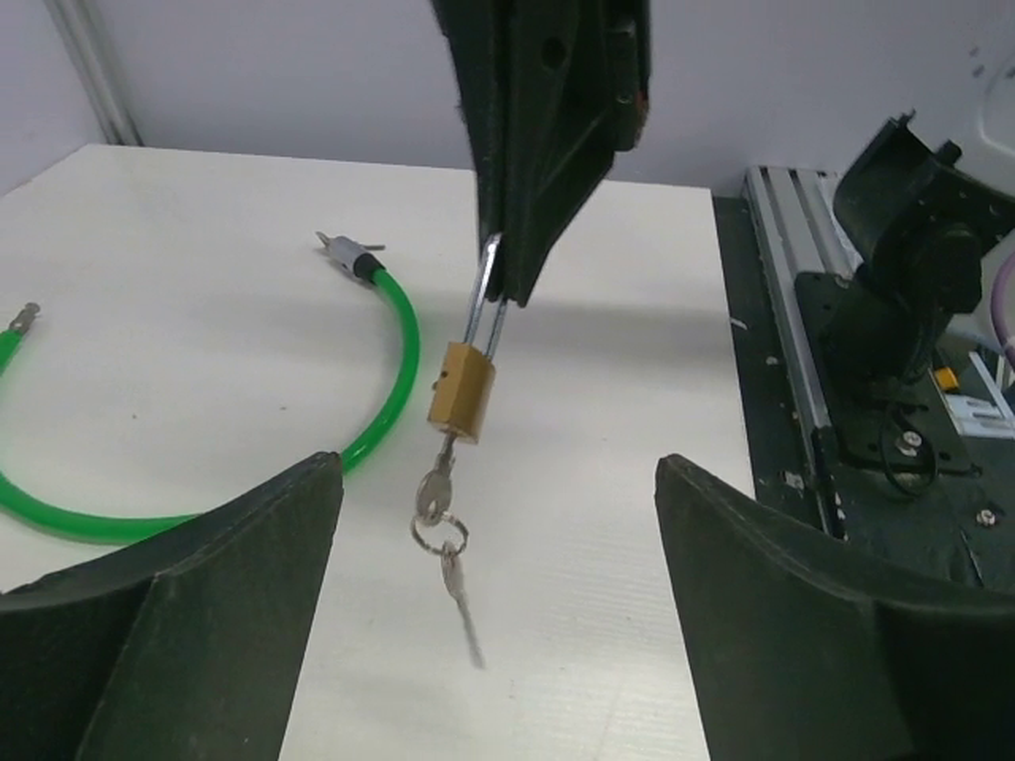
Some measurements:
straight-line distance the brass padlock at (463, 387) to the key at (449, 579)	0.15 metres.
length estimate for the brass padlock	0.03 metres.
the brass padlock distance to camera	0.19 metres.
